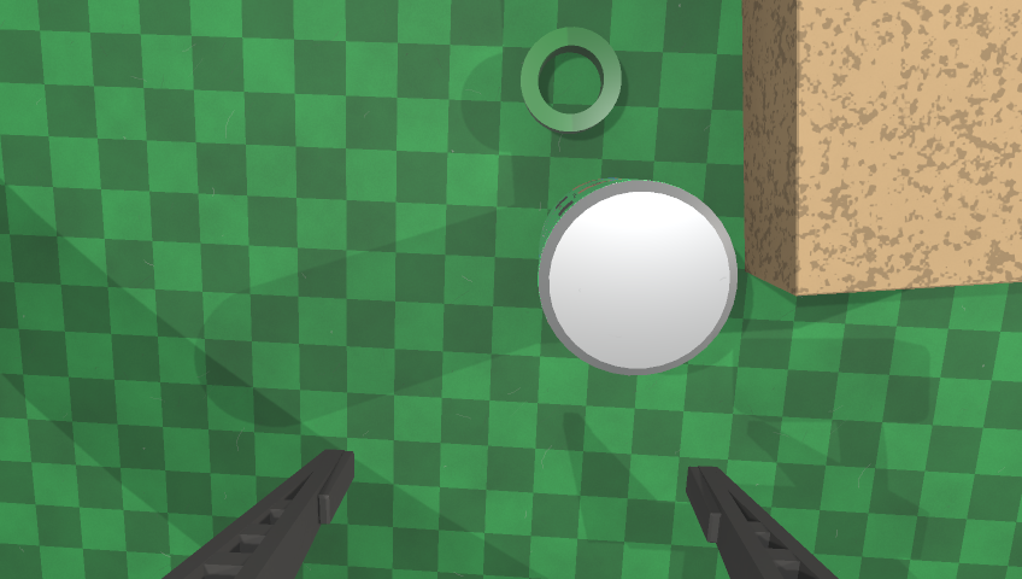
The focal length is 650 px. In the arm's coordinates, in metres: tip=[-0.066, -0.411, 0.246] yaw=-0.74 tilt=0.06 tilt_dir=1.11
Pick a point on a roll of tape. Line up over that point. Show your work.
Roll of tape: at (589, 51)
Going straight down, the gripper lands at: (532, 293)
Gap right in the picture ≈ 0.023 m
Gap up in the picture ≈ 0.123 m
Picture right, in the arm's axes = (cos(yaw), sin(yaw)) = (cos(-0.74), sin(-0.74)) = (0.738, -0.674)
Picture up, in the arm's axes = (-sin(yaw), cos(yaw)) = (0.674, 0.738)
Move = gap right × picture right + gap up × picture up = 0.023 × (0.738, -0.674) + 0.123 × (0.674, 0.738) = (0.100, 0.075) m
Goal = tip + move = (-0.066, -0.411) + (0.100, 0.075) = (0.034, -0.336) m
Length of the move = √(0.100² + 0.075²) = 0.125 m
Lined up already (within 0.02 m)? 0.125 ≥ 0.02, so no
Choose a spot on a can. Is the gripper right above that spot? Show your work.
Can: at (635, 274)
Going straight down, the gripper lands at: (532, 293)
Gap right in the picture ≈ 0.038 m
Gap up in the picture ≈ 0.029 m
Picture right, in the arm's axes = (cos(yaw), sin(yaw)) = (cos(-0.74), sin(-0.74)) = (0.738, -0.674)
Picture up, in the arm's axes = (-sin(yaw), cos(yaw)) = (0.674, 0.738)
Move = gap right × picture right + gap up × picture up = 0.038 × (0.738, -0.674) + 0.029 × (0.674, 0.738) = (0.048, -0.004) m
Goal = tip + move = (-0.066, -0.411) + (0.048, -0.004) = (-0.018, -0.415) m
Length of the move = √(0.048² + (-0.004)²) = 0.048 m
Lined up (within 0.02 m)? 0.048 ≥ 0.02, so no
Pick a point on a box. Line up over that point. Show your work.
Box: at (882, 144)
Going straight down, the gripper lands at: (532, 293)
Gap right in the picture ≈ 0.140 m
Gap up in the picture ≈ 0.080 m
Picture right, in the arm's axes = (cos(yaw), sin(yaw)) = (cos(-0.74), sin(-0.74)) = (0.738, -0.674)
Picture up, in the arm's axes = (-sin(yaw), cos(yaw)) = (0.674, 0.738)
Move = gap right × picture right + gap up × picture up = 0.140 × (0.738, -0.674) + 0.080 × (0.674, 0.738) = (0.157, -0.035) m
Goal = tip + move = (-0.066, -0.411) + (0.157, -0.035) = (0.091, -0.446) m
Length of the move = √(0.157² + (-0.035)²) = 0.161 m
Lined up already (within 0.02 m)? 0.161 ≥ 0.02, so no
